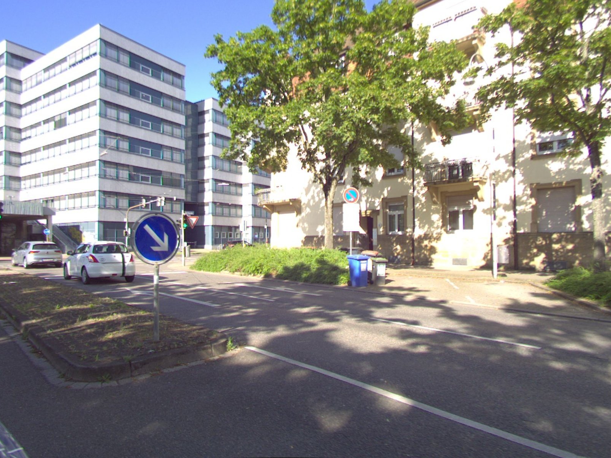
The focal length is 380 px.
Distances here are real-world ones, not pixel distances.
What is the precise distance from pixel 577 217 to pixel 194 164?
184ft

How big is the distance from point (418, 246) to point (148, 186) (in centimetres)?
4275

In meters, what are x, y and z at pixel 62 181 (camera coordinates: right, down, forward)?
(-33.78, -6.48, 51.23)

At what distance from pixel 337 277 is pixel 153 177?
4678 centimetres

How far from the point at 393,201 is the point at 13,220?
53158mm

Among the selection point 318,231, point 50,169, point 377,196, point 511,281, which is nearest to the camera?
point 511,281

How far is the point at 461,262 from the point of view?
64.8ft

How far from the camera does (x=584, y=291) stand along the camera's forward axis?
10.4 m

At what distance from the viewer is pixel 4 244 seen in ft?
175

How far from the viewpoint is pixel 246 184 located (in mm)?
67249

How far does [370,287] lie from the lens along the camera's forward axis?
13035mm

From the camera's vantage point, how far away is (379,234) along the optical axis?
23154mm

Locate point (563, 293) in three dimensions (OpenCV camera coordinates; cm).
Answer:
(711, 172, 1089)

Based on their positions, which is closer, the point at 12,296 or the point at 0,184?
the point at 12,296

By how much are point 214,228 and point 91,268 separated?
5047 cm

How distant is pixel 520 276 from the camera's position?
50.3 feet

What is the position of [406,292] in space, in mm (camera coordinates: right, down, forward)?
(3036, 1887, 11708)

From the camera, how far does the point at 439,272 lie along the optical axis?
56.8ft

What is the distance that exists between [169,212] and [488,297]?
51.6 metres

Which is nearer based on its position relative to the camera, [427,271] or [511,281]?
[511,281]

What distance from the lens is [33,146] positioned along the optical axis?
55.9 meters

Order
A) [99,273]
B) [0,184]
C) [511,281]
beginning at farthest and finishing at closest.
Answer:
1. [0,184]
2. [511,281]
3. [99,273]

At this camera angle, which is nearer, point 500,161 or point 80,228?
point 500,161
